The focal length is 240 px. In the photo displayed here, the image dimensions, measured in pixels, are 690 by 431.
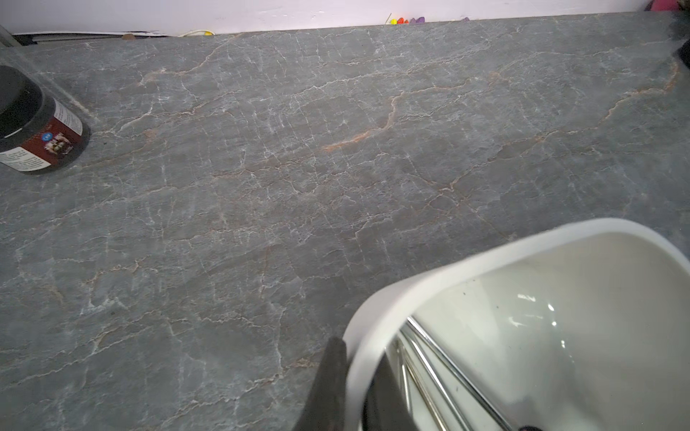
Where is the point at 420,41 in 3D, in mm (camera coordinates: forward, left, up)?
(329, -101, 217)

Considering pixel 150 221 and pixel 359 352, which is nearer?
pixel 359 352

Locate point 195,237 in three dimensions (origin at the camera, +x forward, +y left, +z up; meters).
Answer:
(0.214, 0.134, -0.021)

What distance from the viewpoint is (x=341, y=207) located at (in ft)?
0.750

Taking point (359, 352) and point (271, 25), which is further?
point (271, 25)

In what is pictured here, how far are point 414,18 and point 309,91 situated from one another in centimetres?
21.6

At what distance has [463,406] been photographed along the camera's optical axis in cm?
14.6

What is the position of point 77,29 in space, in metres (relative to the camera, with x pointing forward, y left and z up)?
(0.321, 0.358, 0.228)

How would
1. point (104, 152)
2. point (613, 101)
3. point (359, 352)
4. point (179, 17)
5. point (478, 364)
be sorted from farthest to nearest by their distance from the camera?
1. point (179, 17)
2. point (613, 101)
3. point (104, 152)
4. point (478, 364)
5. point (359, 352)

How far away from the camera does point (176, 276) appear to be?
20.1cm

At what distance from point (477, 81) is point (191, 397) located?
408 mm

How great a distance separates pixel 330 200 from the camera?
0.231 meters

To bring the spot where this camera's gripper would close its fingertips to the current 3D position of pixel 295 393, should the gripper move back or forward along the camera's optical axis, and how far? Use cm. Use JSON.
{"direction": "forward", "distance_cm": 7.6}

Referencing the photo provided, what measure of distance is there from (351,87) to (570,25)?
1.138 feet

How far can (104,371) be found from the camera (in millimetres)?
175

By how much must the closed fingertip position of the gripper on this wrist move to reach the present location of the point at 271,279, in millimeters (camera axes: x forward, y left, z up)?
(107, 63, -2)

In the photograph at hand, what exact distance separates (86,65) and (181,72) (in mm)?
119

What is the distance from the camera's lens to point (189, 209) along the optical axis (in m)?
0.225

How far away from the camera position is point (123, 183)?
23.5cm

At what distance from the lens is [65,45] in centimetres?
31.2

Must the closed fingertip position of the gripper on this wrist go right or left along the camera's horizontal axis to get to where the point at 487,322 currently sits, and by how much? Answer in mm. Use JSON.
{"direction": "right", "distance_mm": 92}

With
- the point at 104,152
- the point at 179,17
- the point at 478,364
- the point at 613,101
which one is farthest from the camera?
the point at 179,17

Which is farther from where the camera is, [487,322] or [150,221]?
[150,221]

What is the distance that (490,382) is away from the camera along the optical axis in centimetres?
15.5

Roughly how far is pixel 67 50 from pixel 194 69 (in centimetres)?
17.2

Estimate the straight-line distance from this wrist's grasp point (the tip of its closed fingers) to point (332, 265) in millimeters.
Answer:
113

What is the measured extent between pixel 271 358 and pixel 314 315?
0.041 m
